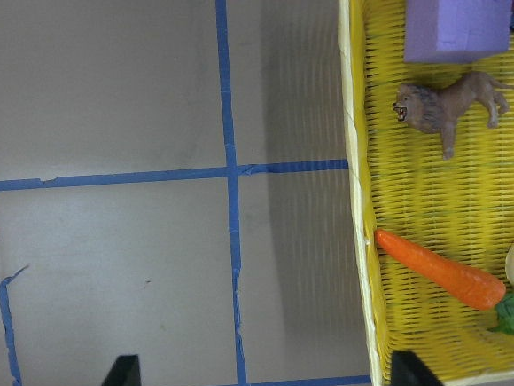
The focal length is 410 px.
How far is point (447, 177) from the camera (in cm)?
40.6
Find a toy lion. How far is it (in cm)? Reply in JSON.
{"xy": [430, 110], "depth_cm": 36.3}
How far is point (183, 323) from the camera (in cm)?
43.3
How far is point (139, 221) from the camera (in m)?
0.412
